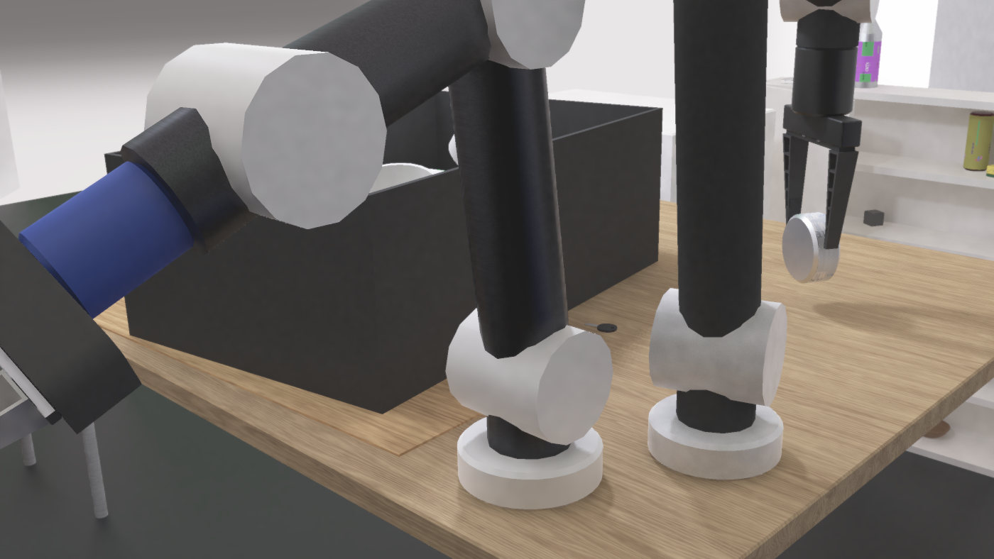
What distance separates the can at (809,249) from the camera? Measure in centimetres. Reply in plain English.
Measured from the camera, the can at (809,249) is 121.0 centimetres away.
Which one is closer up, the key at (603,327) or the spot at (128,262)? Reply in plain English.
The nearer to the camera, of the key at (603,327) and the spot at (128,262), is the spot at (128,262).
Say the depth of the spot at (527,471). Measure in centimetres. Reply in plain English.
The range from the camera to the spot at (527,471) is 81.3 centimetres.
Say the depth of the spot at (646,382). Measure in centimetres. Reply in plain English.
The picture puts the spot at (646,382) at a depth of 105.9 centimetres.
